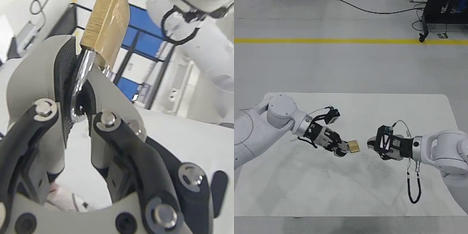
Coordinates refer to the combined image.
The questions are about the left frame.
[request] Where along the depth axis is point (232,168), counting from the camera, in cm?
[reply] About 43.0 centimeters.
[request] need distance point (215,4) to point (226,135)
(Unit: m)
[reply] About 0.349 meters.
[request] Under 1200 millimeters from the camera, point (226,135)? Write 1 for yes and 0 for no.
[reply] 1
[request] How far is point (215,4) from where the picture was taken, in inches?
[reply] Point (215,4) sits about 6.1 inches away.
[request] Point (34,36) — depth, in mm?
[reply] 1784 millimeters or so.
